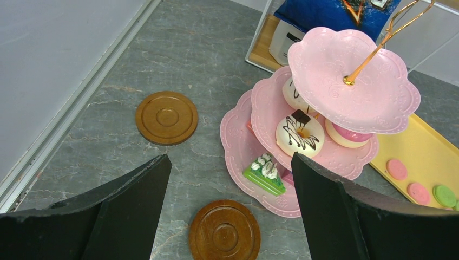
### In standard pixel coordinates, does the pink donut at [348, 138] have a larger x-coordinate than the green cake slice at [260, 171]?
yes

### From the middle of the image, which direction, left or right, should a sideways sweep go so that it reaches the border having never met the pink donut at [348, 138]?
left

